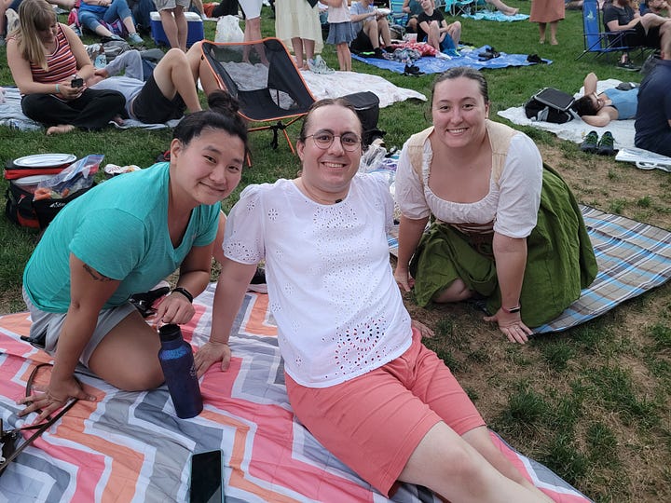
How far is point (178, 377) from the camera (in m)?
2.035
